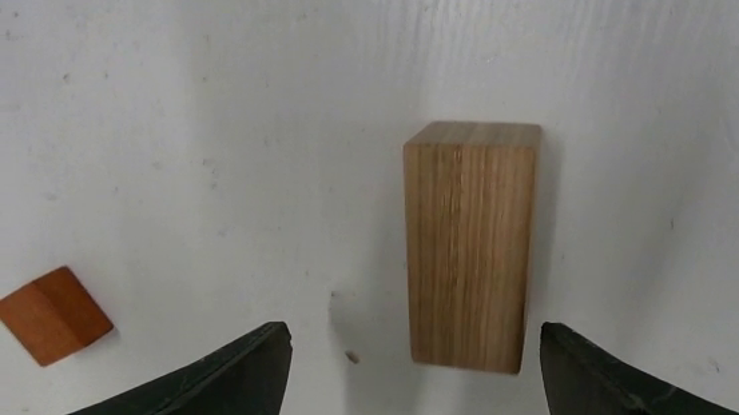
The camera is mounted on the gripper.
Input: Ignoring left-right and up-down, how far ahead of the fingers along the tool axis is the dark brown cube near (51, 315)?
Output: 2.7 cm
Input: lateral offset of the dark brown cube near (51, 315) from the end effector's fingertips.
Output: left by 13.3 cm
